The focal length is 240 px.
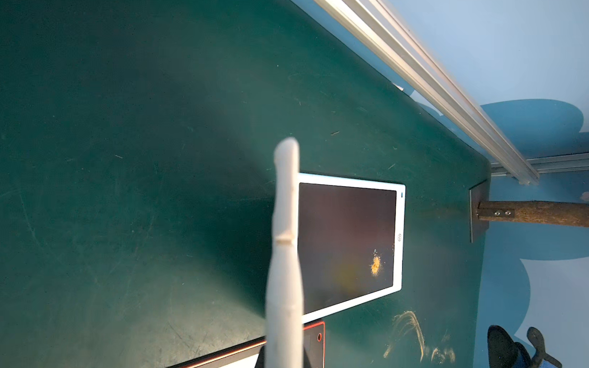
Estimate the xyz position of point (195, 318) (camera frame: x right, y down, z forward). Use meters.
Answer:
(-0.100, 0.127, 0.227)

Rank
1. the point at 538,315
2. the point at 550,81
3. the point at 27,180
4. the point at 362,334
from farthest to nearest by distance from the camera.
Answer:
the point at 538,315 → the point at 550,81 → the point at 362,334 → the point at 27,180

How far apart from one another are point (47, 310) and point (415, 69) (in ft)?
1.483

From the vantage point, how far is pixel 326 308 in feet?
1.106

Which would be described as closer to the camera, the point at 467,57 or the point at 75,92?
the point at 75,92

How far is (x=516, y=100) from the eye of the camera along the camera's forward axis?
1.608ft

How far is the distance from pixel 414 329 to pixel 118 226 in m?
0.556

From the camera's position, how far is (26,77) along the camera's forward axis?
6.44 inches

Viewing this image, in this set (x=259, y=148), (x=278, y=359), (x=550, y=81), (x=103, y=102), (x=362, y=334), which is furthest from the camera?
(x=550, y=81)

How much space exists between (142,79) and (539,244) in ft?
3.106

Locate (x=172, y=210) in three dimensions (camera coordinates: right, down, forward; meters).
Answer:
(-0.115, 0.024, 0.218)

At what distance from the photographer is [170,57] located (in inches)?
8.76

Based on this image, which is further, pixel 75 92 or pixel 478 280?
pixel 478 280

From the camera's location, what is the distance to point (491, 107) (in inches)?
20.50

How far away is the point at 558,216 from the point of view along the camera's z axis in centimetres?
58.5

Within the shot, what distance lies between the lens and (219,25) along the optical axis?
0.828ft

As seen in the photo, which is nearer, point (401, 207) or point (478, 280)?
point (401, 207)

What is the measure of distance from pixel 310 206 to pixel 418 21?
0.264 meters

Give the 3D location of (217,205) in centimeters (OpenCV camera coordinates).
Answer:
(-8.1, 2.2, 24.5)

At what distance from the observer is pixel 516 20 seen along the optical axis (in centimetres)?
33.0

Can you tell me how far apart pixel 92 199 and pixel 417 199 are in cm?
51.1

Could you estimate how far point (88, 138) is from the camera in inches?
7.19
